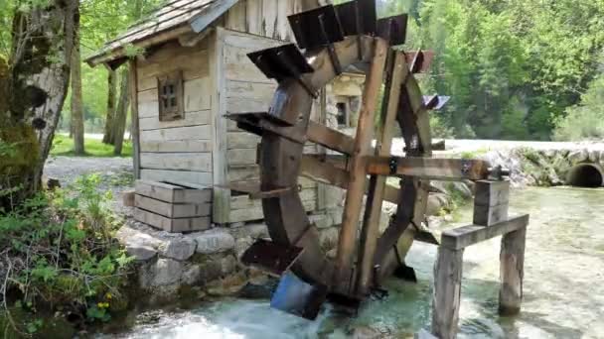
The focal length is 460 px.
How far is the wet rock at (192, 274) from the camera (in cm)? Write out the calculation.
Opposite edges: (191, 265), (191, 284)
Actual size ≈ 19.6 cm
Size in the image = 284 − 265 = 19 px
Depth = focal length × actual size / size in the image = 460 × 19.6 / 19 = 474.5 cm
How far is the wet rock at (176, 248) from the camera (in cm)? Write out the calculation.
Opposite edges: (162, 248), (195, 248)
Actual size ≈ 32.8 cm
Size in the image = 195 − 162 = 33 px
Depth = focal length × actual size / size in the image = 460 × 32.8 / 33 = 457.2 cm
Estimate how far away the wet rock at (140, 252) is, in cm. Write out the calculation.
Opposite edges: (127, 251), (157, 251)
Actual size ≈ 29.0 cm
Size in the image = 157 − 127 = 30 px
Depth = focal length × actual size / size in the image = 460 × 29.0 / 30 = 444.7 cm
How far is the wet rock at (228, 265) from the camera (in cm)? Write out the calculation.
Opposite edges: (228, 255), (228, 273)
Actual size ≈ 19.8 cm
Size in the image = 273 − 255 = 18 px
Depth = focal length × actual size / size in the image = 460 × 19.8 / 18 = 506.0 cm
